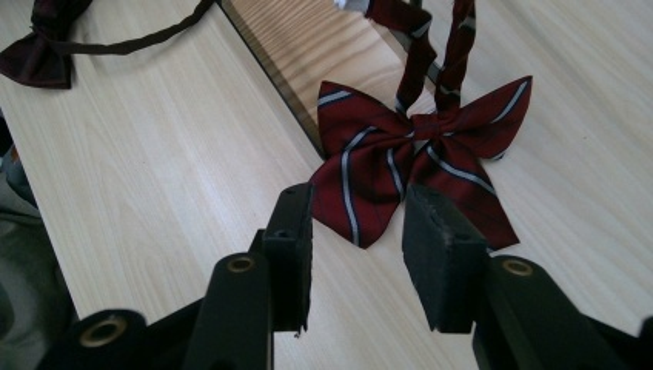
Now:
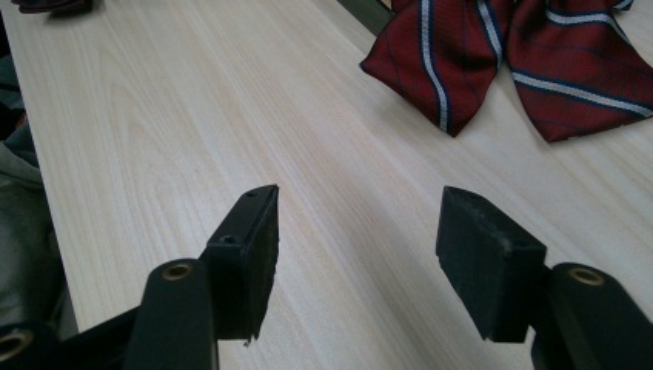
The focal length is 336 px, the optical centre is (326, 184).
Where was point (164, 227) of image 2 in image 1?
[153, 300]
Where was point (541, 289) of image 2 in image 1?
on the gripper
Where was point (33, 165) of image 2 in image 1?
[32, 210]
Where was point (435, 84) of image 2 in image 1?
[349, 215]
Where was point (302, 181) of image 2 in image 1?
hidden
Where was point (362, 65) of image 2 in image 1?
hidden
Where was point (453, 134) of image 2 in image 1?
[364, 247]
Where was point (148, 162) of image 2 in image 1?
[137, 244]
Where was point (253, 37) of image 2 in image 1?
[218, 136]
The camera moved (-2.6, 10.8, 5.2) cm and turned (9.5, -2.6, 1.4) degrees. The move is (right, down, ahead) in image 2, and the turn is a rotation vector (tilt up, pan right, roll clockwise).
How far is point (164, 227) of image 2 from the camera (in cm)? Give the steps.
Match in image 1: (153, 300)
Lens distortion: small
Corrected for the turn = (153, 300) rotated by (-9.5, 2.6, -1.4) degrees = (163, 368)
Parallax in y = 368 - 227 = 141 px
Pixels from centre = 368 - 184 = 184 px
Depth = (focal length · move down - pixels from centre · move ahead) / parallax = (336 · 10.8 - 184 · 5.2) / 141 = (3628.8 - 956.8) / 141 = 2672 / 141 = 19.0 cm
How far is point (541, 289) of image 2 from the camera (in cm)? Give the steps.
Match in image 1: it moves with the camera, so can't triangulate
Depth by eye ≈ 6.8 cm
